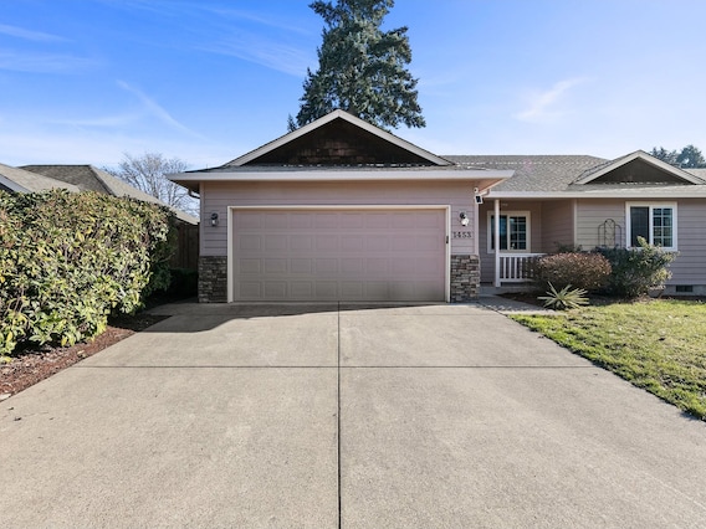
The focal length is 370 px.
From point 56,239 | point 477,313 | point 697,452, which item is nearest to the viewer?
point 697,452

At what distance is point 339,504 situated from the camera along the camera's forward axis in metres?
2.06

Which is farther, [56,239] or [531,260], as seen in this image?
[531,260]

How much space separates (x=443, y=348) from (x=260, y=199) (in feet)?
18.2

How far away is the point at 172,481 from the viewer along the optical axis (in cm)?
221

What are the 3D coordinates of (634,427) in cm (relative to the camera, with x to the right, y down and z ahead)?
(223, 130, 306)

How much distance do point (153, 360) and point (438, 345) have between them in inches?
147

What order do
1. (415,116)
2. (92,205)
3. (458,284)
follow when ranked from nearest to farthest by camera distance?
(92,205) → (458,284) → (415,116)

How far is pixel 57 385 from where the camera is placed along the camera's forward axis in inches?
143

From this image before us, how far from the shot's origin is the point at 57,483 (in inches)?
84.3

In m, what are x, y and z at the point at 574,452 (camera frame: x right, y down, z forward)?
(1.54, 1.31, 2.66)

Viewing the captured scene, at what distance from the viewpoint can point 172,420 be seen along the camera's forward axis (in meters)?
2.97

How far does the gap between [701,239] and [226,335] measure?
1368cm

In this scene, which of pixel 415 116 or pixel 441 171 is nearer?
pixel 441 171

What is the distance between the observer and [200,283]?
860cm

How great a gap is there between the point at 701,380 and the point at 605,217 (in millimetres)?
8730

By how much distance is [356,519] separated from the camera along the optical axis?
76.8 inches

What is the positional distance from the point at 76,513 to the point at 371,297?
7.20 meters

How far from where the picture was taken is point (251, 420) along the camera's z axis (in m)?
3.00

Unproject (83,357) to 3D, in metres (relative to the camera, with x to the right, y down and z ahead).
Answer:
(-3.39, 1.16, 4.53)

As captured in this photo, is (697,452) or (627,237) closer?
(697,452)

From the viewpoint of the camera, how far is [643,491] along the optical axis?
7.43 ft

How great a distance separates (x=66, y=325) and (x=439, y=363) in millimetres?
4611
